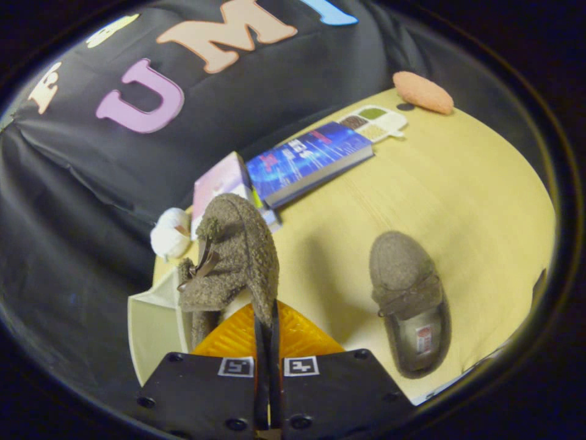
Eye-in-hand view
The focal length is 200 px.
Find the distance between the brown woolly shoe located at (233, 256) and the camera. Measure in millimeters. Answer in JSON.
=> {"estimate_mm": 131}
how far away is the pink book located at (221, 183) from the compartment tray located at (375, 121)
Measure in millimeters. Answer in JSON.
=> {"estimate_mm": 445}
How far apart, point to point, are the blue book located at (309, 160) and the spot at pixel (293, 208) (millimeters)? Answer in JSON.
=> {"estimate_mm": 124}
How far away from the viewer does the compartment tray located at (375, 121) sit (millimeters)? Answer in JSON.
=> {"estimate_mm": 445}
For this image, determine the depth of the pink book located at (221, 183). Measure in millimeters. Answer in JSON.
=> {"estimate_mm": 452}
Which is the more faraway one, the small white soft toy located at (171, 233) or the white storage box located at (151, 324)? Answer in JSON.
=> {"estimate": "small white soft toy"}
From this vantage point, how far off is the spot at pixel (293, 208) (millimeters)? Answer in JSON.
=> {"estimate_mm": 425}
